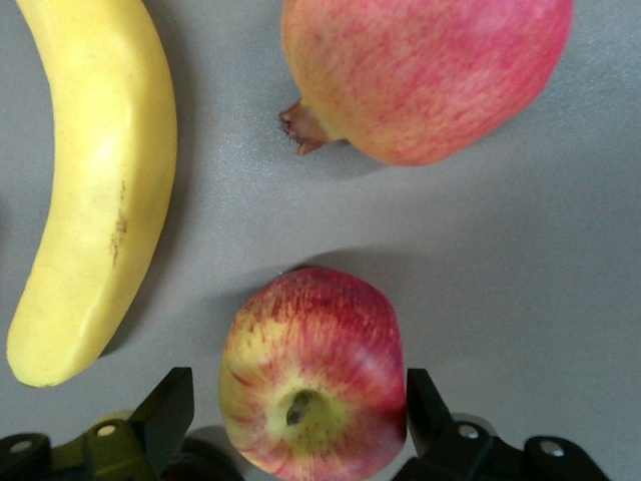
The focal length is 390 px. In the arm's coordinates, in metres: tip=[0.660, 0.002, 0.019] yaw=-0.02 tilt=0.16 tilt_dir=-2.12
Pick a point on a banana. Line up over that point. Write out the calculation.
Banana: pixel (101, 52)
Spot straight below the gripper: (299, 391)
Offset right in the picture ≈ -0.059 m
Offset up in the picture ≈ 0.131 m
Picture right, in the arm's axes = (cos(yaw), sin(yaw)) = (cos(-0.02), sin(-0.02)) = (1.000, -0.020)
Picture up, in the arm's axes = (-sin(yaw), cos(yaw)) = (0.020, 1.000)
Move = offset right × picture right + offset up × picture up = -0.059 × (1.000, -0.020) + 0.131 × (0.020, 1.000) = (-0.056, 0.132) m
Goal = tip + move = (0.660, 0.002) + (-0.056, 0.132) = (0.604, 0.134) m
Length of the move = √((-0.056)² + 0.132²) = 0.143 m
Lined up before moving (within 0.02 m)? 0.143 ≥ 0.02, so no
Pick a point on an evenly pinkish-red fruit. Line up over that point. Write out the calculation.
Evenly pinkish-red fruit: pixel (408, 79)
Spot straight below the gripper: (299, 391)
Offset right in the picture ≈ 0.036 m
Offset up in the picture ≈ 0.114 m
Picture right, in the arm's axes = (cos(yaw), sin(yaw)) = (cos(-0.02), sin(-0.02)) = (1.000, -0.020)
Picture up, in the arm's axes = (-sin(yaw), cos(yaw)) = (0.020, 1.000)
Move = offset right × picture right + offset up × picture up = 0.036 × (1.000, -0.020) + 0.114 × (0.020, 1.000) = (0.038, 0.113) m
Goal = tip + move = (0.660, 0.002) + (0.038, 0.113) = (0.698, 0.115) m
Length of the move = √(0.038² + 0.113²) = 0.119 m
Lined up before moving (within 0.02 m)? 0.119 ≥ 0.02, so no
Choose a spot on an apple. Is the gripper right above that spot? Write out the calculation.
Apple: pixel (312, 385)
Spot straight below the gripper: (299, 391)
Offset right in the picture ≈ 0.010 m
Offset up in the picture ≈ 0.027 m
Picture right, in the arm's axes = (cos(yaw), sin(yaw)) = (cos(-0.02), sin(-0.02)) = (1.000, -0.020)
Picture up, in the arm's axes = (-sin(yaw), cos(yaw)) = (0.020, 1.000)
Move = offset right × picture right + offset up × picture up = 0.010 × (1.000, -0.020) + 0.027 × (0.020, 1.000) = (0.011, 0.027) m
Goal = tip + move = (0.660, 0.002) + (0.011, 0.027) = (0.671, 0.029) m
Length of the move = √(0.011² + 0.027²) = 0.029 m
Lined up (within 0.02 m)? 0.029 ≥ 0.02, so no
